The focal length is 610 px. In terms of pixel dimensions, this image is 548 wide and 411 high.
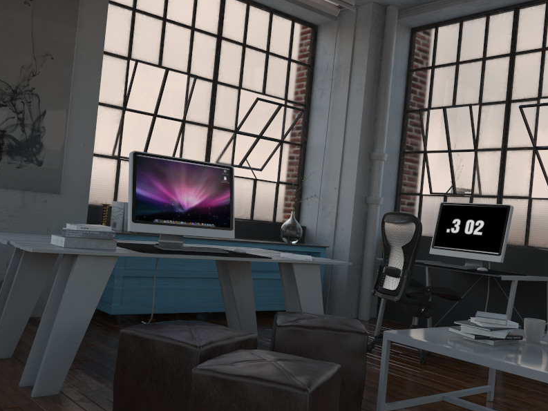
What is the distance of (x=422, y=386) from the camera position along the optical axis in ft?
12.2

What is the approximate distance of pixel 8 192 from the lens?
4694 millimetres

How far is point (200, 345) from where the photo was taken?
97.6 inches

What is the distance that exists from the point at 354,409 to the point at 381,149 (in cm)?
372

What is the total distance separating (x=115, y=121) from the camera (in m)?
5.53

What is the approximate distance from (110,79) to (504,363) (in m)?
4.25

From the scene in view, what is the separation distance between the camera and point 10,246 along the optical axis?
4715mm

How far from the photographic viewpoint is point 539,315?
5105 mm

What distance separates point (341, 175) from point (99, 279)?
3.76 meters

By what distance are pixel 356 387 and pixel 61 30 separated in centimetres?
360

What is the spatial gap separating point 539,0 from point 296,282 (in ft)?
12.0

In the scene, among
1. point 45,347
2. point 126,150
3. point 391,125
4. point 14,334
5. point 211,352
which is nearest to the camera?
point 211,352

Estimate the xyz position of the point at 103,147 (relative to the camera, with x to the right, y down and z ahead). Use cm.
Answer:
(-150, -51, 547)

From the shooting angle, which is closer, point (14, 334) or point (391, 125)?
point (14, 334)

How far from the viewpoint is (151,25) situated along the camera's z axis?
5.71 metres

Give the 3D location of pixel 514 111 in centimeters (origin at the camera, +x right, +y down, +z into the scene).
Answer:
(224, -88, 565)

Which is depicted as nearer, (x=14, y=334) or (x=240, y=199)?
(x=14, y=334)

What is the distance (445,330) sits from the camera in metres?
3.10

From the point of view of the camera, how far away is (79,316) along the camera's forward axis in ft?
9.87

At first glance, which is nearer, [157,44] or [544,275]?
[544,275]

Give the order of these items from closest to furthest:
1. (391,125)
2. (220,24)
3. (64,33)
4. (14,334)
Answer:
(14,334)
(64,33)
(220,24)
(391,125)

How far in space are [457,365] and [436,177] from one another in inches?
98.0

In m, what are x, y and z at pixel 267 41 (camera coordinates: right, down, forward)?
(-0.06, -1.74, 6.55)
